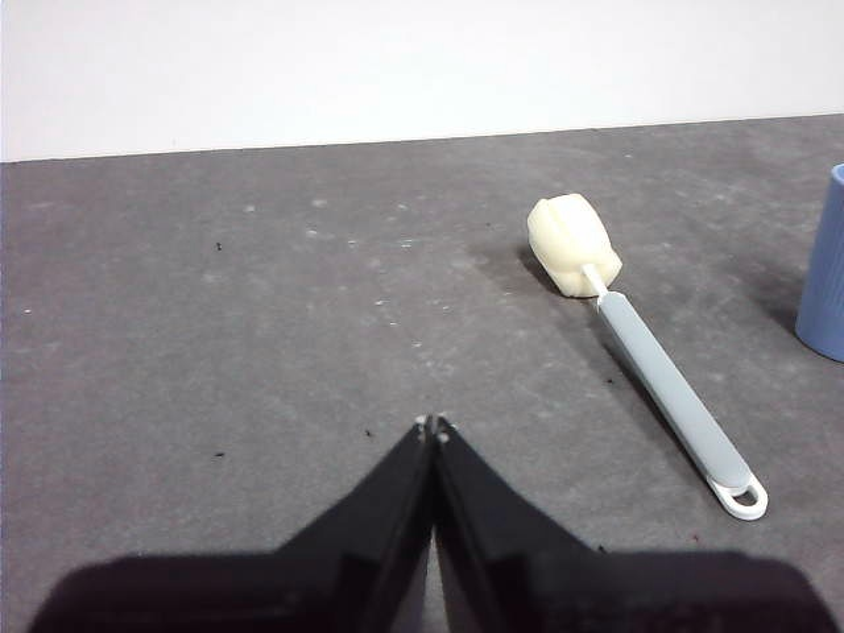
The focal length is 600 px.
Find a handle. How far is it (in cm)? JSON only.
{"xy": [725, 468], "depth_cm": 27.6}
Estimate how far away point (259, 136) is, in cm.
71.6
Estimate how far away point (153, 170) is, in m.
0.65
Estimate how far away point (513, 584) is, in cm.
6.1
